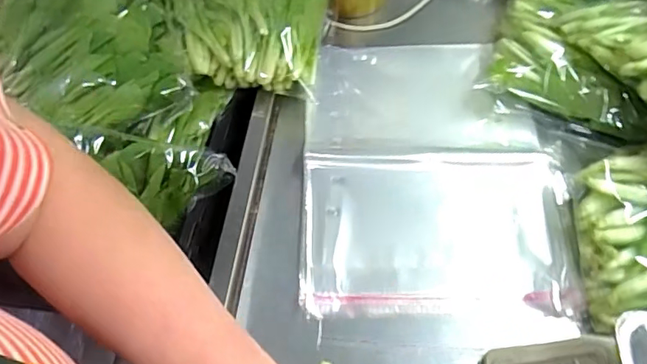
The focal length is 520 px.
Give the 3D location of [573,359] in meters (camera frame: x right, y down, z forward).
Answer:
(0.181, 0.128, 0.378)

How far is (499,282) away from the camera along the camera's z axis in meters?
0.473

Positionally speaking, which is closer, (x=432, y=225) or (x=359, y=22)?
(x=432, y=225)

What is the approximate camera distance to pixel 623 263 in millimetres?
440

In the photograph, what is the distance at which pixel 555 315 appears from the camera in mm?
456

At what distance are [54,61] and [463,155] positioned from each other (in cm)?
42.2

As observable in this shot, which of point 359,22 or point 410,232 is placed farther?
point 359,22

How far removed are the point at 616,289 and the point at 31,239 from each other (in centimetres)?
43.7

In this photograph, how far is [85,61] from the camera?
52.0cm

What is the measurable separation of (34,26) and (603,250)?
0.587m

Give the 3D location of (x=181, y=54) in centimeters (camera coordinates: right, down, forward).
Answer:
(-14.8, -13.2, 54.4)

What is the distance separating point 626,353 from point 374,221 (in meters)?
0.239

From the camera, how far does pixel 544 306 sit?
1.509 feet

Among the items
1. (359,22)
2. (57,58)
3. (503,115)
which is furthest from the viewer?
(359,22)

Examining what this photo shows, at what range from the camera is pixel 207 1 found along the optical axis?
0.569 metres

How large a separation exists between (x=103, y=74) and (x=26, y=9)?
0.121 m

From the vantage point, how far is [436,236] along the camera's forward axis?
19.67 inches

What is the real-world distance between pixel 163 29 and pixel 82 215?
0.299 meters

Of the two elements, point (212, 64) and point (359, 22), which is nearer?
point (212, 64)

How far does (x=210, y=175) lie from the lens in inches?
20.29

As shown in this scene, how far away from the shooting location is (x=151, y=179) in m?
0.501

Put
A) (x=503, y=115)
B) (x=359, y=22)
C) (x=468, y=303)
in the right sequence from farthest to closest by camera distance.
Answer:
(x=359, y=22) → (x=503, y=115) → (x=468, y=303)

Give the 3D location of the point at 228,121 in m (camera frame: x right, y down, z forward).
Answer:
(-0.106, -0.067, 0.581)
